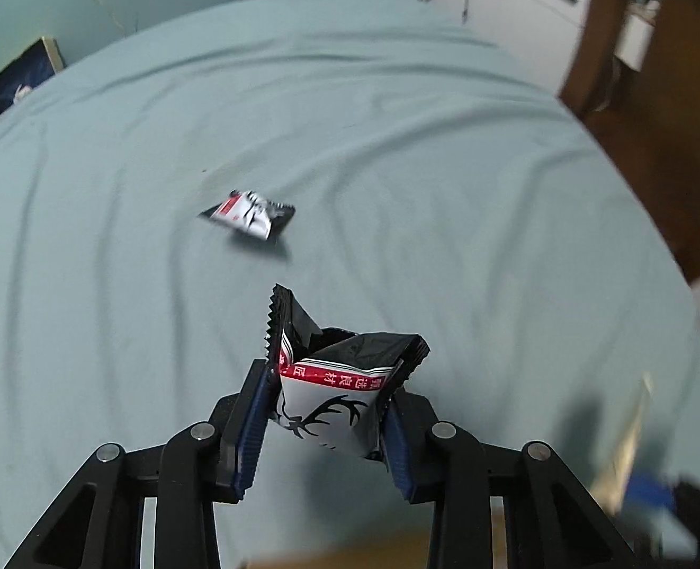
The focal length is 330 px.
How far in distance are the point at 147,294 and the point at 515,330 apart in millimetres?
286

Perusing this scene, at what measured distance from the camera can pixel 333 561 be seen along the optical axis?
0.511 ft

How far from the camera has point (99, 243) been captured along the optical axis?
23.2 cm

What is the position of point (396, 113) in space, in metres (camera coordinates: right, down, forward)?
(0.053, -0.184, 0.317)

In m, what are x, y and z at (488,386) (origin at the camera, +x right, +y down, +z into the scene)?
(0.100, 0.072, 0.211)

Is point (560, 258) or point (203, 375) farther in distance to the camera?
point (560, 258)

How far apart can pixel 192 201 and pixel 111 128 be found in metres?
0.210

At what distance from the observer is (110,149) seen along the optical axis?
0.928 feet

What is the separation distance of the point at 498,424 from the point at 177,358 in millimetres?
231

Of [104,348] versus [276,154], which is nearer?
[104,348]

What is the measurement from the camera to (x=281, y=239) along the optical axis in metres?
0.246

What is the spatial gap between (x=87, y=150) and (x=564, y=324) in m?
0.545

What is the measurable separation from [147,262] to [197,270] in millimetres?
49

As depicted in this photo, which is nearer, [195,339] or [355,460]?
[355,460]

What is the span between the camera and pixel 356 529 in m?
0.168

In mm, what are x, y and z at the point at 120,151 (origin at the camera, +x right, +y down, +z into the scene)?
(-257, -153, 282)

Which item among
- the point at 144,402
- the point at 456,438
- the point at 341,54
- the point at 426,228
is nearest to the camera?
the point at 456,438

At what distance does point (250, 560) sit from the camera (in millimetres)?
150

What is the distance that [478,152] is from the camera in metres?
0.304

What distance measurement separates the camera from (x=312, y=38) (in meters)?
0.387

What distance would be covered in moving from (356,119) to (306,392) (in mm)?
298

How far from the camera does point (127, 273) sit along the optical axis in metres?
0.224

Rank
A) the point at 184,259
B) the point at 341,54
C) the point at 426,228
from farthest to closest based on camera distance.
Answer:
the point at 341,54 > the point at 426,228 > the point at 184,259
